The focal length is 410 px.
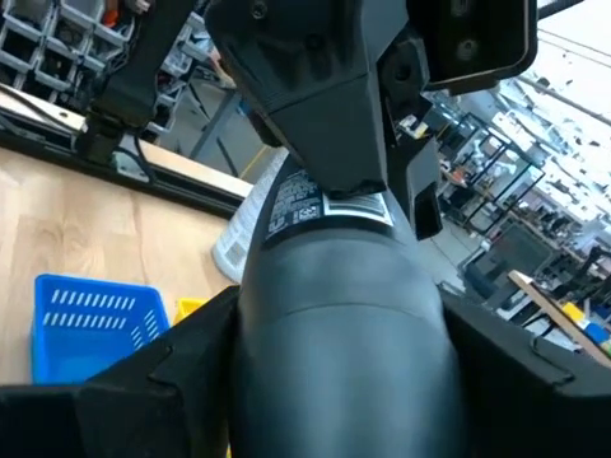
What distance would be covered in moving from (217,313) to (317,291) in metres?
0.025

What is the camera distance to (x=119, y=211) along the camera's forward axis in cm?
57.5

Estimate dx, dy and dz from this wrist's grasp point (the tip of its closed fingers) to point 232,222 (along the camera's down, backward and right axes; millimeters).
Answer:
(-29, -517, -118)

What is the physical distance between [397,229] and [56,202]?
1.739 ft

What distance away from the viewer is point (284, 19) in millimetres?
111

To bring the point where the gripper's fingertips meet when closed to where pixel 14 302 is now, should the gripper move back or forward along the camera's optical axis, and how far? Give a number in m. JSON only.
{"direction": "forward", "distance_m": 0.261}

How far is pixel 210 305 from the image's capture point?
90 millimetres

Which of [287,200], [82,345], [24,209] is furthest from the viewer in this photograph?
[24,209]

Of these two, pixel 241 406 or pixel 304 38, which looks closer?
pixel 241 406

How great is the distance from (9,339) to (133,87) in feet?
1.112

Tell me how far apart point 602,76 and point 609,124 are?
17.92 inches

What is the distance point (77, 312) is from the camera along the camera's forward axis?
379mm

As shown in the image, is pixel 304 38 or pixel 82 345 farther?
pixel 82 345

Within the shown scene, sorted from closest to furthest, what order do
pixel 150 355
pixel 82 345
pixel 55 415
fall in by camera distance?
pixel 55 415
pixel 150 355
pixel 82 345

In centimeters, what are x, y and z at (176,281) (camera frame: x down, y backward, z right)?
(7.1, -54.6, -17.3)

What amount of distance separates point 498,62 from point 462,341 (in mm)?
126

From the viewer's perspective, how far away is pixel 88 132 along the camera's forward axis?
0.564 metres

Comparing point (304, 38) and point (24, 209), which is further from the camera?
point (24, 209)

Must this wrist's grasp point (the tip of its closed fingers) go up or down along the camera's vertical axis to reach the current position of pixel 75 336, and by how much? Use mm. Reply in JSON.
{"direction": "down", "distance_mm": 84}

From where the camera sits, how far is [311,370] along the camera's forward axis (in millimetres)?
64

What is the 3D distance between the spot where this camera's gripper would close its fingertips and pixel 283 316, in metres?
0.040

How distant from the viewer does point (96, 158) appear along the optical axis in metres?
0.587

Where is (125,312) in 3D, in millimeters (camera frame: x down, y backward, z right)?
(83, -405, -180)

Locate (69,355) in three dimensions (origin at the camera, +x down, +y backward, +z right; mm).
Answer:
(116, -367, -216)

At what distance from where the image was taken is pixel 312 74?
4.43 inches

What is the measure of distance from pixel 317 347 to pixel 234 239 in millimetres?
561

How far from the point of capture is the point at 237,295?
96 mm
